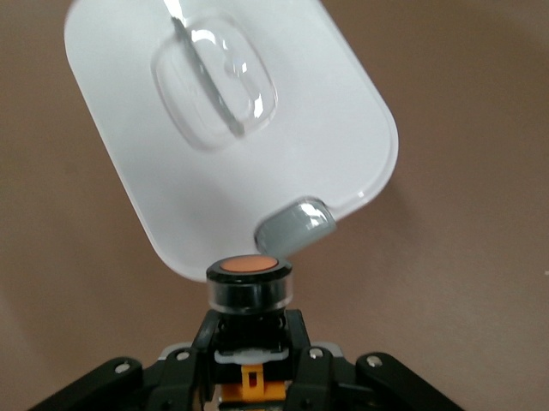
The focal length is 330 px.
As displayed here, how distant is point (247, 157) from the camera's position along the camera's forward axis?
28.6 cm

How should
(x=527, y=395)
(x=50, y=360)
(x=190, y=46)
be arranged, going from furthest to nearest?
(x=50, y=360)
(x=527, y=395)
(x=190, y=46)

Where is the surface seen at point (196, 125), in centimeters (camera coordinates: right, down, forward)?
(-7.1, -7.3, 29.7)

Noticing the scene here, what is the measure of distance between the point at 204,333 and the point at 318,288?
0.953 ft

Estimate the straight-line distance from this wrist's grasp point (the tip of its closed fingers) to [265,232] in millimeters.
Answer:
112

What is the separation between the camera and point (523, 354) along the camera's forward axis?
1.207 ft

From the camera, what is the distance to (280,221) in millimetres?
268

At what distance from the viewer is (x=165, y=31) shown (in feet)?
1.025

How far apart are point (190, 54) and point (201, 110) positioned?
2.21 inches

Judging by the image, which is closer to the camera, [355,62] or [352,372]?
[352,372]

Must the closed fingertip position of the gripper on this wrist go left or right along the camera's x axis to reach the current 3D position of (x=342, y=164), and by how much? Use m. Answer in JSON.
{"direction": "right", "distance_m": 0.065}

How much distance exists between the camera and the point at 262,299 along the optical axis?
0.117 metres

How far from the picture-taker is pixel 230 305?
118 mm

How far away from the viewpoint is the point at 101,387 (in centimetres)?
9.8

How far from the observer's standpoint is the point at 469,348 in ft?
1.237

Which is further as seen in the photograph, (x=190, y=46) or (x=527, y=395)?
(x=527, y=395)

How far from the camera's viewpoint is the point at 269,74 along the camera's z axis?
0.291m

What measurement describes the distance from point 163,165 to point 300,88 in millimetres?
139

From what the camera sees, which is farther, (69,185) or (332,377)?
(69,185)

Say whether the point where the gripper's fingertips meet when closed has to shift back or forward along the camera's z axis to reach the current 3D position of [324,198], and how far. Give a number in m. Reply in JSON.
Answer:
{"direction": "forward", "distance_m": 0.107}

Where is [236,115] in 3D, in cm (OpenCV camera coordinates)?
(-3.5, -8.1, 29.2)

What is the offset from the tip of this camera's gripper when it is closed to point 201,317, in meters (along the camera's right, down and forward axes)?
(-0.087, 0.084, 0.265)

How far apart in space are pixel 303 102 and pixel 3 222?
19.41 inches

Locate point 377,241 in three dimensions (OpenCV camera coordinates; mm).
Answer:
(123, 42, 406)

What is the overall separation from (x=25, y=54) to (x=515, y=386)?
0.810m

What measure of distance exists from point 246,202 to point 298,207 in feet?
0.147

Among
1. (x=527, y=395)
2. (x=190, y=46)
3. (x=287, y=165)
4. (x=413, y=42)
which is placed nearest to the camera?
(x=287, y=165)
